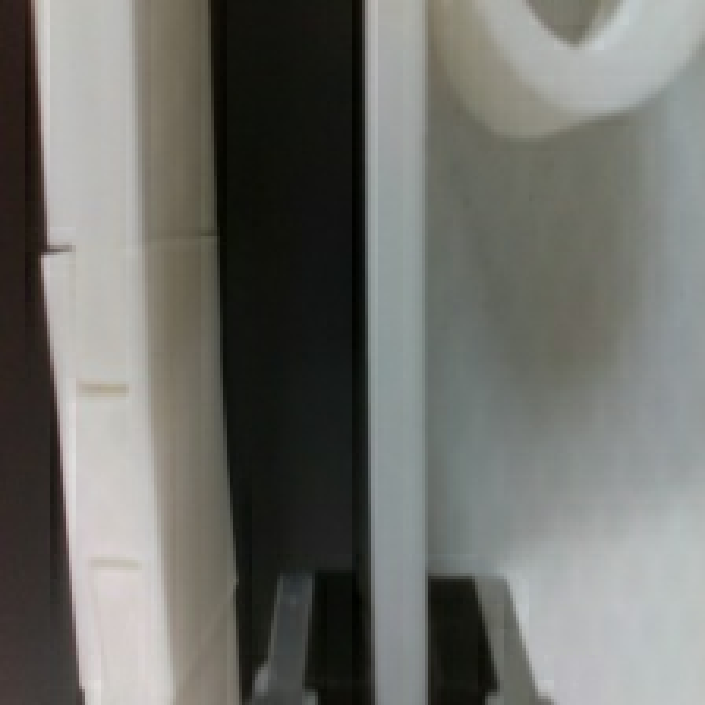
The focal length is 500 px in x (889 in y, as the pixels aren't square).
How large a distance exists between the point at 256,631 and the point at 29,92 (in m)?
0.097

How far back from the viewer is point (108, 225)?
3.71 inches

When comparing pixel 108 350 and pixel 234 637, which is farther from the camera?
pixel 234 637

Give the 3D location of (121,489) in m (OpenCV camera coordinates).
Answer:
(-0.047, 0.016, 0.099)

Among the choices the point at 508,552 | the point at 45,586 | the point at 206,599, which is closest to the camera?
the point at 508,552

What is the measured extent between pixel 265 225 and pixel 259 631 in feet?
0.190

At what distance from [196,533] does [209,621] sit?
1.3cm

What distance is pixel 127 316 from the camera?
95 millimetres

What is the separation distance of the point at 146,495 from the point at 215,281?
34mm

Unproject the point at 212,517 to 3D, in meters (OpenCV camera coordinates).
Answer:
(-0.034, 0.022, 0.116)

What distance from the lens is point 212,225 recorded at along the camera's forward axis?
0.384 feet

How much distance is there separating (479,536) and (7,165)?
12.9 centimetres

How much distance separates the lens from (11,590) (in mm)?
143

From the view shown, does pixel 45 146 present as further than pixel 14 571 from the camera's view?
No

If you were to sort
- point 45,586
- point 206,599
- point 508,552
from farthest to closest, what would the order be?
point 45,586
point 206,599
point 508,552

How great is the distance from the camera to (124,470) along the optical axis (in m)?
0.098

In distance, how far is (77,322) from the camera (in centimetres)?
9.7

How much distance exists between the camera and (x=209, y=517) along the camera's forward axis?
0.376ft

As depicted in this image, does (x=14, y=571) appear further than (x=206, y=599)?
Yes

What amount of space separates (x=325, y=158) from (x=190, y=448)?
0.154ft

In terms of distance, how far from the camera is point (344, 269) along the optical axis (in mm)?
115

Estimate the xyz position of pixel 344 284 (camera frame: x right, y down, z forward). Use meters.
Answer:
(-0.003, -0.008, 0.115)

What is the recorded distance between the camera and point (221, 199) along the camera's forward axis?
0.120 meters
